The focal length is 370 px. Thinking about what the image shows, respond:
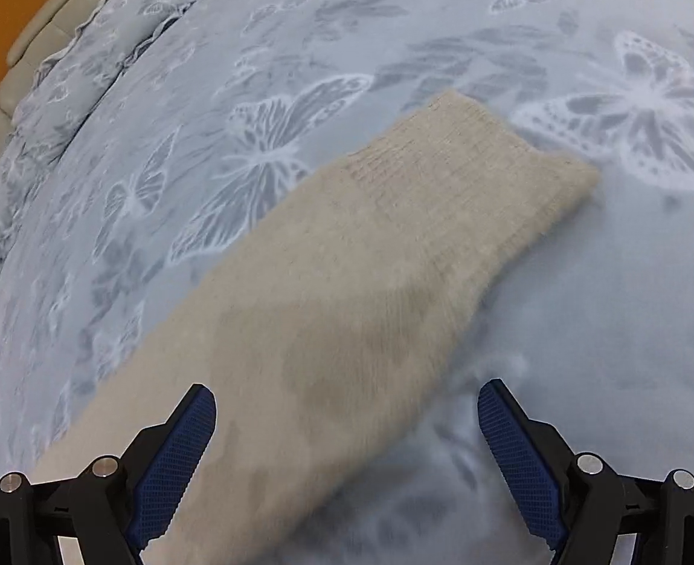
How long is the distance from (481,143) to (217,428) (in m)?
0.172

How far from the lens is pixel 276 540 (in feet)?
0.397

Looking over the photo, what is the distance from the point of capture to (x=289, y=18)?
1.081ft

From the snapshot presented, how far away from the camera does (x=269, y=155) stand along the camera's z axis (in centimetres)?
22.2

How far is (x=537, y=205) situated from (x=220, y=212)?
18.1cm

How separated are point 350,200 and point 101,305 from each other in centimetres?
24.0

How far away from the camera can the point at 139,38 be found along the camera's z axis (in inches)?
30.36

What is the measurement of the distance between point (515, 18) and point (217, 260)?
238mm

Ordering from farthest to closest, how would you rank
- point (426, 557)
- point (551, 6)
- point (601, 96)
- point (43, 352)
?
point (43, 352)
point (551, 6)
point (601, 96)
point (426, 557)

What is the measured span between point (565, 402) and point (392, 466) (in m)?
0.061

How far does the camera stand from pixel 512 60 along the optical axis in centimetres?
16.1

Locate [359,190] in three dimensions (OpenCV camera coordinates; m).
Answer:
(0.006, -0.041, 0.165)

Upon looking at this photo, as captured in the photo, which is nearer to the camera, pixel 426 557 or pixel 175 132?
pixel 426 557

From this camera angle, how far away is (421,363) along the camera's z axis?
123 mm

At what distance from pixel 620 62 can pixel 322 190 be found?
0.571 ft

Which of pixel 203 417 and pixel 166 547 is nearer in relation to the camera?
pixel 203 417

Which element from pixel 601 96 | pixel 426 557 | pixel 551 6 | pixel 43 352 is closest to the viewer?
pixel 426 557

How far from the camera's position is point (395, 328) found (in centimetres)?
13.2

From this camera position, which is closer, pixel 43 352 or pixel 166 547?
pixel 166 547

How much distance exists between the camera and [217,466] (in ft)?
0.482

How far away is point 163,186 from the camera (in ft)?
0.944

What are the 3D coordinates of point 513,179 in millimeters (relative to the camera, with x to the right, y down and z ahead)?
(64, -40, 131)

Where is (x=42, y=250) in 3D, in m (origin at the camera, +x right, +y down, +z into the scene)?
(-0.532, -0.059, 0.494)
